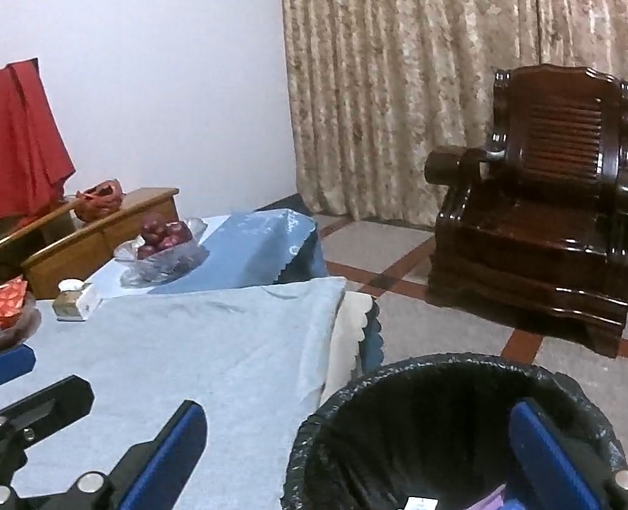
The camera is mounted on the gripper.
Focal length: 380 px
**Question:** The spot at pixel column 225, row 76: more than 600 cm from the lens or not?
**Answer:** no

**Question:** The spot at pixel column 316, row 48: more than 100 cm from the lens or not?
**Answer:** yes

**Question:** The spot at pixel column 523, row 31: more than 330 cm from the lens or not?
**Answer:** no

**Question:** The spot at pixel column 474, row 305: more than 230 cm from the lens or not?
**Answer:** no

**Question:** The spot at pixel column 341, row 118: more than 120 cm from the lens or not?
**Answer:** yes

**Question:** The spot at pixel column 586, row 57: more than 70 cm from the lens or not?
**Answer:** yes

